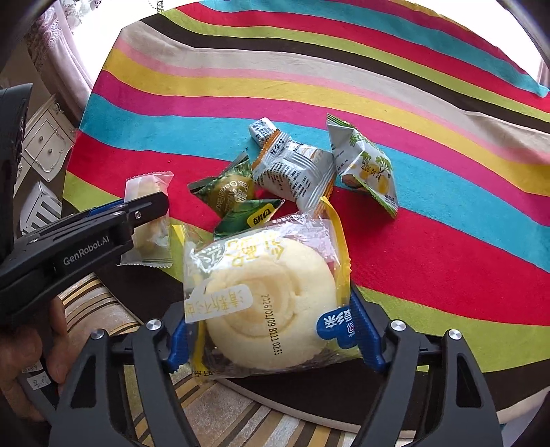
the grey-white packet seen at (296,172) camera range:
5.2 inches
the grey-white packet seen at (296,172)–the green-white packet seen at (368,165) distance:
1.9 inches
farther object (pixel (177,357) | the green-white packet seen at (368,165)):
The green-white packet seen at (368,165)
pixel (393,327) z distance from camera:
2.7 inches
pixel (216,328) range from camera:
3.3 inches
